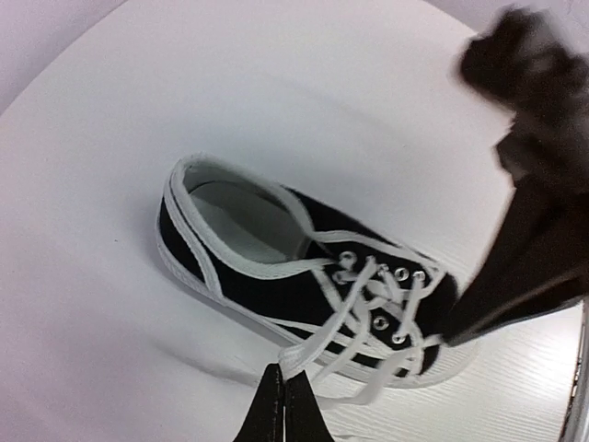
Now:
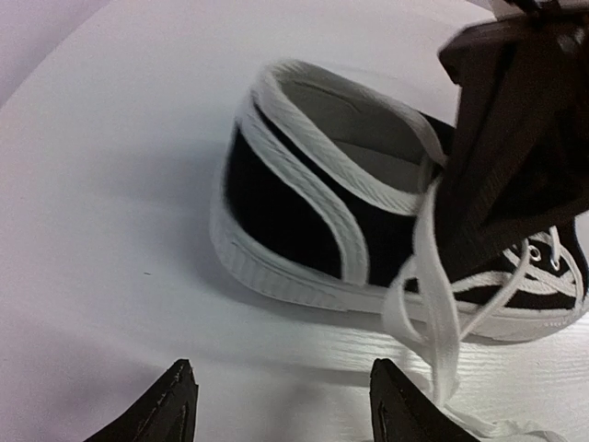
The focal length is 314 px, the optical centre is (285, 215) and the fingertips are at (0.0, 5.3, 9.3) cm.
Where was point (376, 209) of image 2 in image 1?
[227, 266]
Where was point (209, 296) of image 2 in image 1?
[149, 269]
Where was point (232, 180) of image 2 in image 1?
[163, 217]
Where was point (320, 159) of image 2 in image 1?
[198, 231]
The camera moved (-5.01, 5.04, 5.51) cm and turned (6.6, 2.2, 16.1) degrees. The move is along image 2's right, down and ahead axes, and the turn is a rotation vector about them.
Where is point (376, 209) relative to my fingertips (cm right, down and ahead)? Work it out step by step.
In image 1: (227, 266)
Lens distortion: small
Without the rotation = (227, 266) rotated by (-6.6, -2.2, -16.1) degrees = (235, 321)
Shift in x = 235 − 376 = -141 px
Pixels from centre = 235 − 285 = -50 px
Depth = (focal length × move right − pixels from centre × move ahead) ÷ shift = (314 × (-5.01) − (-50) × 5.51) ÷ (-141) = (-1573.14 − (-275.5)) ÷ (-141) = -1297.64 ÷ (-141) = 9.2 cm
Right of the camera = (x − centre x) × depth ÷ focal length = (376 − 285) × 9.2 ÷ 314 = 2.7 cm
Down from the camera = (y − centre y) × depth ÷ focal length = (209 − 215) × 9.2 ÷ 314 = -0.2 cm
From the fingertips = (right, down, depth) − fingertips = (2.7, -0.2, 9.2) − (0.0, 5.3, 9.3) = (2.7, -5.5, -0.1) cm
Between the fingers? no
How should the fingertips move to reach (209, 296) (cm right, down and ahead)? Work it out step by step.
In image 1: (149, 269)
Lens distortion: too large to triangulate
Depth ≈ 14.0 cm
Right of the camera ≈ -3.5 cm
Down from the camera ≈ 3.8 cm
From the fingertips = (right, down, depth) − fingertips = (-3.5, 3.8, 14.0) − (0.0, 5.3, 9.3) = (-3.5, -1.5, 4.7) cm
Between the fingers? no
